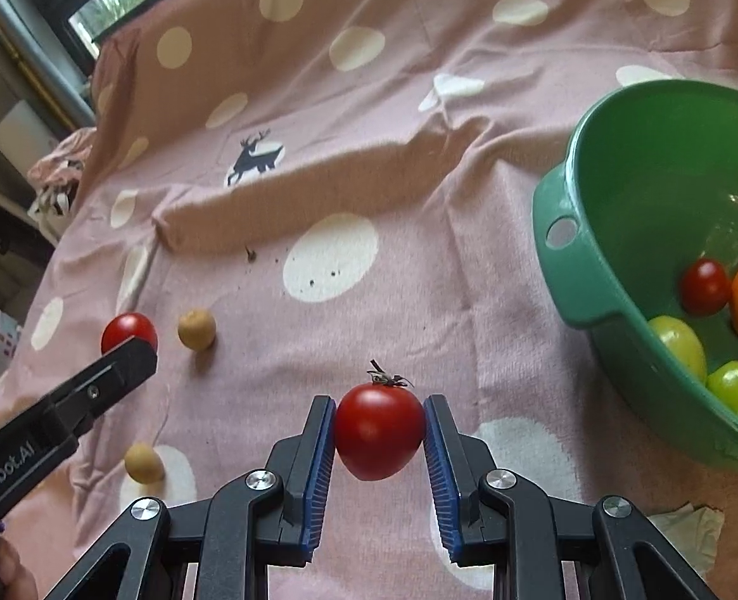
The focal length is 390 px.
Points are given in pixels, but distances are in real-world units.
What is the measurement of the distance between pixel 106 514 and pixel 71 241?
42.2cm

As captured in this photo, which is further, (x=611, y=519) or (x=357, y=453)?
(x=357, y=453)

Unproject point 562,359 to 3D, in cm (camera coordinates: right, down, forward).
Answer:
(7.4, 2.3, 13.6)

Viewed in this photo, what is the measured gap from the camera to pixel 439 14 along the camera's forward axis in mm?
366

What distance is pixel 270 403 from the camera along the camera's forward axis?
212 mm

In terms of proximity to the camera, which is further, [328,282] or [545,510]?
[328,282]

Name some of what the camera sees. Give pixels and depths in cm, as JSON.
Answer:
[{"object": "stemmed tomato", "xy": [379, 431], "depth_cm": 10.6}, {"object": "green bowl", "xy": [585, 277], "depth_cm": 10.7}]

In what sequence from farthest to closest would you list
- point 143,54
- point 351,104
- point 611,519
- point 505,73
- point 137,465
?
1. point 143,54
2. point 351,104
3. point 505,73
4. point 137,465
5. point 611,519

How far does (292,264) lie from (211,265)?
0.080 m

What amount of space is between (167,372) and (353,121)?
0.883 feet

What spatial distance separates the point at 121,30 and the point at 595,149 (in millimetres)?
702

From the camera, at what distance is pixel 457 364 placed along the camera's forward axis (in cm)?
18.2

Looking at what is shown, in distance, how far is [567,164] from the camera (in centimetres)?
13.1

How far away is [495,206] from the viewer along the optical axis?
19.8 centimetres

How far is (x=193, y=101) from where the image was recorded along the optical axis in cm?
49.9

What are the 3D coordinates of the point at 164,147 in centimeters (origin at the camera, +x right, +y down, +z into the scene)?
(-30.4, -22.5, 49.2)

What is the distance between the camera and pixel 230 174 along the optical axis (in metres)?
0.368

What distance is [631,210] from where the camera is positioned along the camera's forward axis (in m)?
0.179
